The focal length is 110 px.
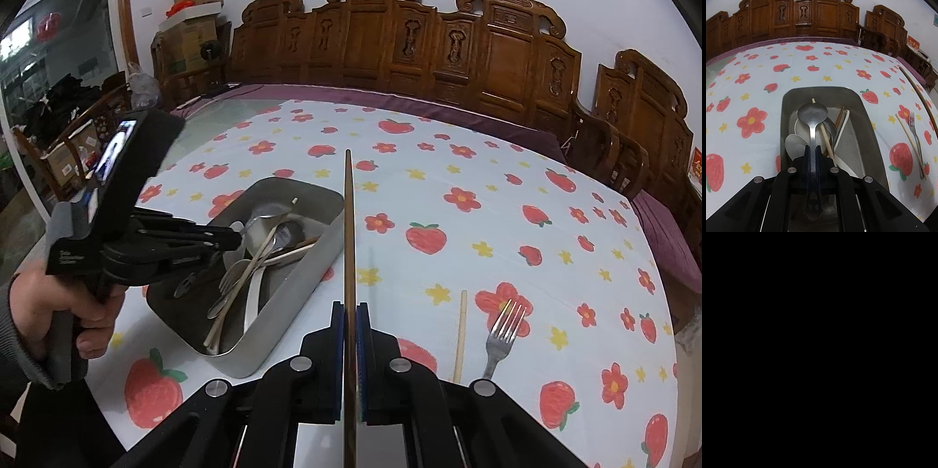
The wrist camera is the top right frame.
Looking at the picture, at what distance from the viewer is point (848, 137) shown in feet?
0.612

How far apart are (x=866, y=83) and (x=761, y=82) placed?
0.291 metres

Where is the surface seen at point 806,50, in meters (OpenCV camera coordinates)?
(-0.056, -0.275, 0.395)

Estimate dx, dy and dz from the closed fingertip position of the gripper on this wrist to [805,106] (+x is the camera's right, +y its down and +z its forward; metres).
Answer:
(-0.014, -0.056, 0.033)

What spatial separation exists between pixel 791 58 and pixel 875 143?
1.188 ft

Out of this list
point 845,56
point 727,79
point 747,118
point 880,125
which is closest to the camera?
point 747,118

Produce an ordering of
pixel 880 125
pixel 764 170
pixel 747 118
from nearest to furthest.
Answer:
pixel 764 170 < pixel 747 118 < pixel 880 125

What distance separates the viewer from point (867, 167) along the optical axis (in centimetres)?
15.0

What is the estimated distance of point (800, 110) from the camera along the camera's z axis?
157mm

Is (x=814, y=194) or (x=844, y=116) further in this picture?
(x=844, y=116)

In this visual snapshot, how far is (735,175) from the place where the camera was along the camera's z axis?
0.119 m

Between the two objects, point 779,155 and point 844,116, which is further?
point 844,116

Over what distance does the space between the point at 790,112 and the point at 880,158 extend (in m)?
0.154

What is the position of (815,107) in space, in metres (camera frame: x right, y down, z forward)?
(-0.009, -0.013, 0.159)

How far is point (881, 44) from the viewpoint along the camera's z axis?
1.976 ft

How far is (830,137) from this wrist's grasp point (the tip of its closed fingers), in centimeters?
3.7

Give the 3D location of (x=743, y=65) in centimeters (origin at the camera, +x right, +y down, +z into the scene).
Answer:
(-29.6, -20.1, 30.9)

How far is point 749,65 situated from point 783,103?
310mm

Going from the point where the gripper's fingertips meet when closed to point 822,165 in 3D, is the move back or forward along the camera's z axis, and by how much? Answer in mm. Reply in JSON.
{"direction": "back", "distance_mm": 43}

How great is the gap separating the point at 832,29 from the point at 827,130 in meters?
1.191

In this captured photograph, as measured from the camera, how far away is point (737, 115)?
0.610ft

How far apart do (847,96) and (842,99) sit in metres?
0.014

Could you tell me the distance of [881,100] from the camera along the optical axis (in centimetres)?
25.9

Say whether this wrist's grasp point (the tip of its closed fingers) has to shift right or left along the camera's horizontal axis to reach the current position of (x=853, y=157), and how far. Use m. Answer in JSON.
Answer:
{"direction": "right", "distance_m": 0.063}

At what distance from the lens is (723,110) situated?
18.8 cm

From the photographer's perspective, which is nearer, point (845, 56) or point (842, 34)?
point (845, 56)

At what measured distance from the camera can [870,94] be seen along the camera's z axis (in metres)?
0.269
